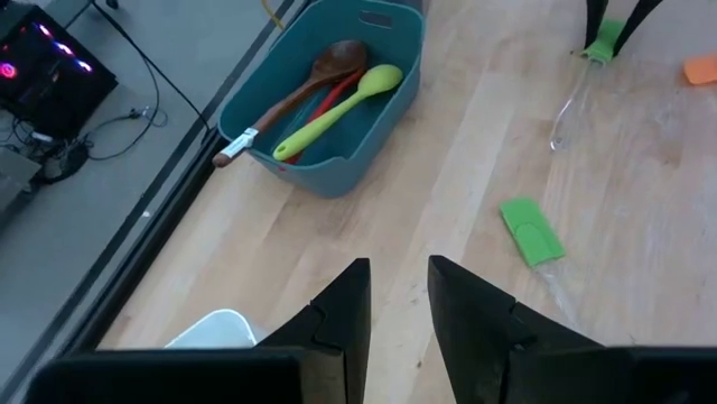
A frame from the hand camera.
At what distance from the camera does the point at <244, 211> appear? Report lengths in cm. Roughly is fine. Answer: 39 cm
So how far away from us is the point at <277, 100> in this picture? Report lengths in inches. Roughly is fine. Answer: 16 in
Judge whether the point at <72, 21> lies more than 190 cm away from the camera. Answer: yes
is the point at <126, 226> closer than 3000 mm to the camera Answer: yes
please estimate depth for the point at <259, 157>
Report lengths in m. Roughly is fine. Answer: 0.32 m
